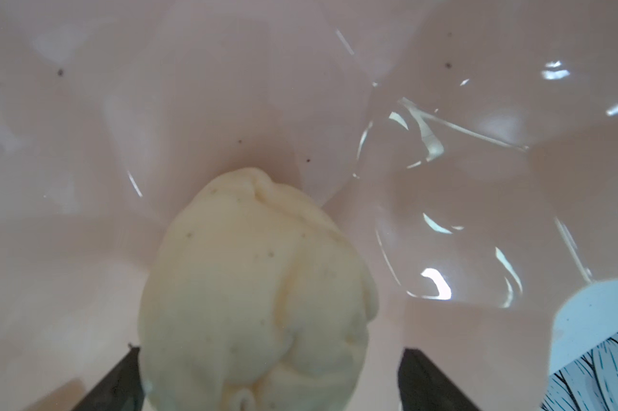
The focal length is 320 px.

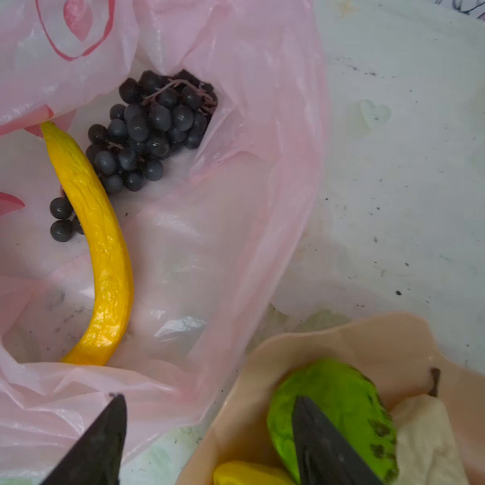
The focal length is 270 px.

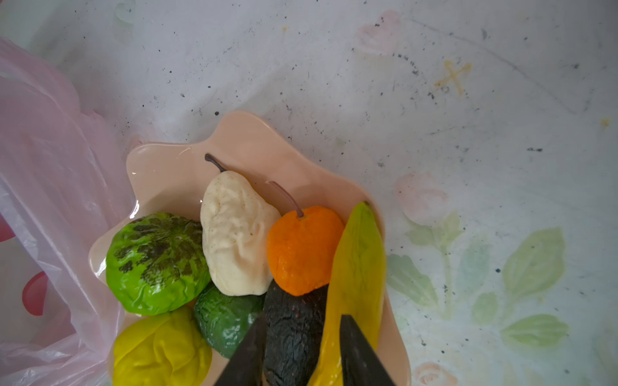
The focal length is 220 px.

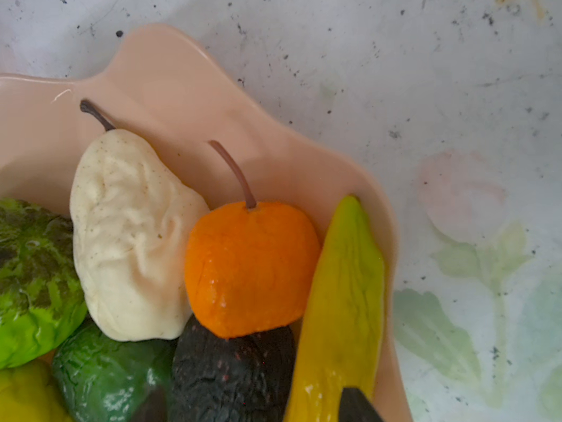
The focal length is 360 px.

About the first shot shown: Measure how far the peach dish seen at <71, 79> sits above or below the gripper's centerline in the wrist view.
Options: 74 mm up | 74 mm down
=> 74 mm up
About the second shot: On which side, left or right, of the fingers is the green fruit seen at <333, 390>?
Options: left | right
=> right
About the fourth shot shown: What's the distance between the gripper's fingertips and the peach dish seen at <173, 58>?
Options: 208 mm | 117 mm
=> 117 mm
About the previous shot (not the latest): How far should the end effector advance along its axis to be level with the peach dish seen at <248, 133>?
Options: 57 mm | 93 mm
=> 93 mm
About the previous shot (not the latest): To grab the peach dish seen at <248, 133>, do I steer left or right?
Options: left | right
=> left
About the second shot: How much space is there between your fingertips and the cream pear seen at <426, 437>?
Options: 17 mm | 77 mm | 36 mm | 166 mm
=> 166 mm
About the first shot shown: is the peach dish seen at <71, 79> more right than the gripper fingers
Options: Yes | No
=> No
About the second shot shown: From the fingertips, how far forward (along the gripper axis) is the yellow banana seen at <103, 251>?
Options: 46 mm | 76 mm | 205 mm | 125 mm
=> 125 mm
